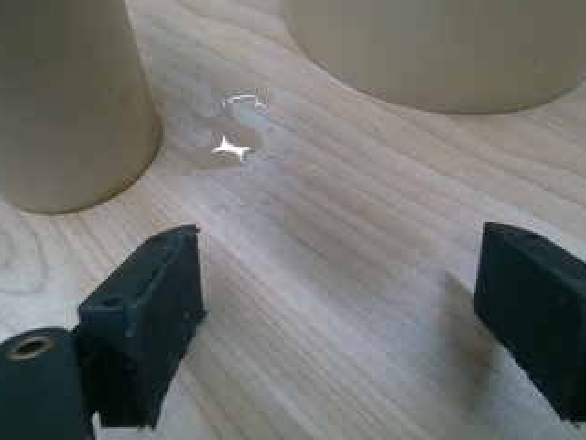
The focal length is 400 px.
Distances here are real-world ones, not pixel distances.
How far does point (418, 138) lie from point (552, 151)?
0.143 ft

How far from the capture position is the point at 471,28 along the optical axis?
109 mm

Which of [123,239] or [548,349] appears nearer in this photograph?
[548,349]

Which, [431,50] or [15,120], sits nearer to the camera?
[15,120]

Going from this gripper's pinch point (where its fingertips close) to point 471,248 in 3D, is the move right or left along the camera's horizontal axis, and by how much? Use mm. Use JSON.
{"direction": "right", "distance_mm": 38}

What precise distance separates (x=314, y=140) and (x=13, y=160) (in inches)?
3.25

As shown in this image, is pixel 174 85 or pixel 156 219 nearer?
pixel 156 219

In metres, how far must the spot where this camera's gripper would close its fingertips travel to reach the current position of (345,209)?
0.012

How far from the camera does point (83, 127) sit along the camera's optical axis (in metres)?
0.099

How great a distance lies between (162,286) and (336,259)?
0.173 feet

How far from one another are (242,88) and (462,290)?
0.327 feet

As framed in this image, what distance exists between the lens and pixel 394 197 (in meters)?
0.120

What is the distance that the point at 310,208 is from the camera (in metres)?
0.119

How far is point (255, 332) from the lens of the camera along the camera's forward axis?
10.0 centimetres

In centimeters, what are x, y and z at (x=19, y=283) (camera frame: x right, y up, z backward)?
(-7.4, -1.7, -10.9)

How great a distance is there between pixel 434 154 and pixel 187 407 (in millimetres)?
102

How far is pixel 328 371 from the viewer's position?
9.5cm

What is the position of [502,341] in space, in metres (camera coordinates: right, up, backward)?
(0.043, -0.025, -0.079)

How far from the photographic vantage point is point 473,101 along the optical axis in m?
0.130

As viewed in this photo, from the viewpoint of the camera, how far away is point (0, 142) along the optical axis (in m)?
0.091

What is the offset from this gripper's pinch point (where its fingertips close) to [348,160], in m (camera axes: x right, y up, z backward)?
(0.006, 0.026, -0.015)

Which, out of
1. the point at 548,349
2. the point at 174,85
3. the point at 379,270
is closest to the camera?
the point at 548,349

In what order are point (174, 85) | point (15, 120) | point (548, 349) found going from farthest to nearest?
point (174, 85) > point (15, 120) > point (548, 349)

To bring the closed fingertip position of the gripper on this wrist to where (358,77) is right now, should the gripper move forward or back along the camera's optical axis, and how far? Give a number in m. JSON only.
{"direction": "forward", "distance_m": 0.027}

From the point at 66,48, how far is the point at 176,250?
0.048 metres

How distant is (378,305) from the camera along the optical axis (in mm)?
103

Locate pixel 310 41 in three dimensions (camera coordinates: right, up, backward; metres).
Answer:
(0.007, 0.066, -0.147)
